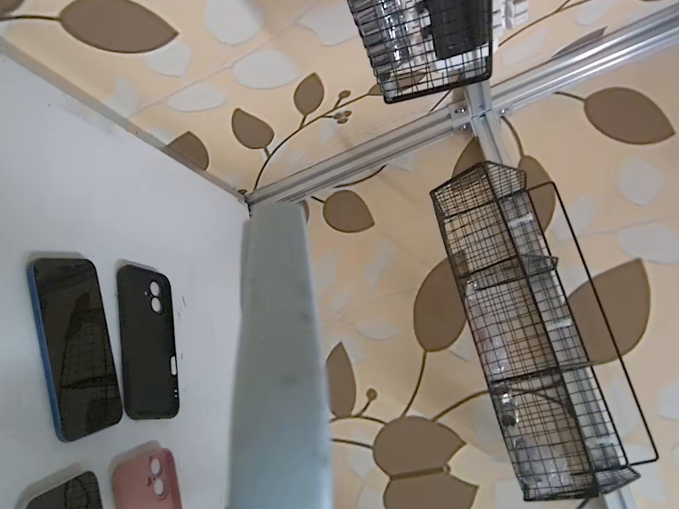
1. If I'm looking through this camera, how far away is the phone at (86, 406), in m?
The phone at (86, 406) has a depth from the camera of 0.43 meters.
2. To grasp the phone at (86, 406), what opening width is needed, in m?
The phone at (86, 406) measures 0.06 meters across.
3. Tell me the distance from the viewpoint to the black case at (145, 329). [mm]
The depth of the black case at (145, 329) is 525 millimeters.
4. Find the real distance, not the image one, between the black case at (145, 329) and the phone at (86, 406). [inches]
Measured in 3D, the distance from the black case at (145, 329) to the phone at (86, 406) is 4 inches.
